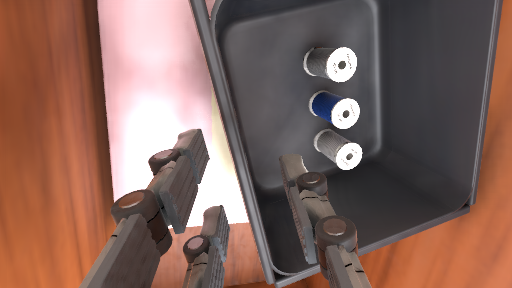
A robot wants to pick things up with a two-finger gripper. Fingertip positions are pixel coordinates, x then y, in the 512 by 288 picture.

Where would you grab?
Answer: [[319, 164], [347, 127]]

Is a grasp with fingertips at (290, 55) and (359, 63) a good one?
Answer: Yes

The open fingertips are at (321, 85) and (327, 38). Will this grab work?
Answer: Yes

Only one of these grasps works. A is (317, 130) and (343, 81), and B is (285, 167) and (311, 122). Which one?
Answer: A

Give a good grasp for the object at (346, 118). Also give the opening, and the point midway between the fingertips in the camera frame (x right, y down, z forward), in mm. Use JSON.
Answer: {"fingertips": [[319, 129], [341, 83]], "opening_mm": 51, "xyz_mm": [76, -38, 280]}

